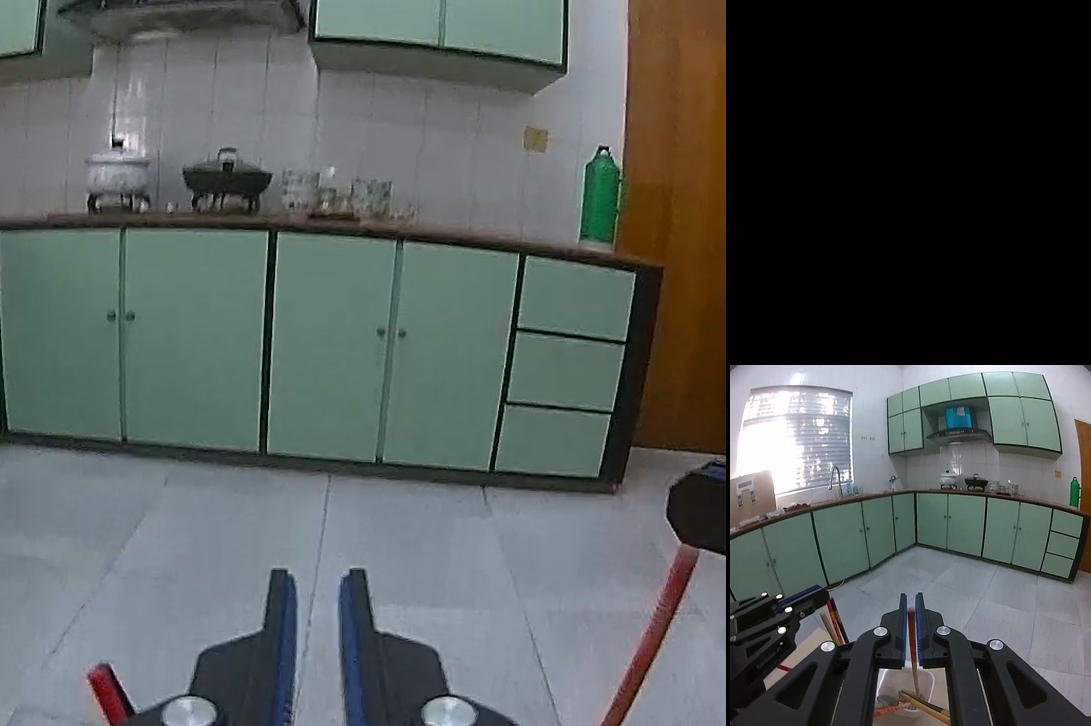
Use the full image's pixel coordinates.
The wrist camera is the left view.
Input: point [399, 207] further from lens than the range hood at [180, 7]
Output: Yes.
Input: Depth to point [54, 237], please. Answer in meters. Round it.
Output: Roughly 1.85m.
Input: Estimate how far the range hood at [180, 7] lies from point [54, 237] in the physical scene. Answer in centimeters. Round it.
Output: Roughly 85cm.
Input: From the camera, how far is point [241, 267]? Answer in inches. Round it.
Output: Roughly 74in.
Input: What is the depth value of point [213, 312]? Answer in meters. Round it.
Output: Roughly 1.91m.
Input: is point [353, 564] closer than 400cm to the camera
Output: Yes.
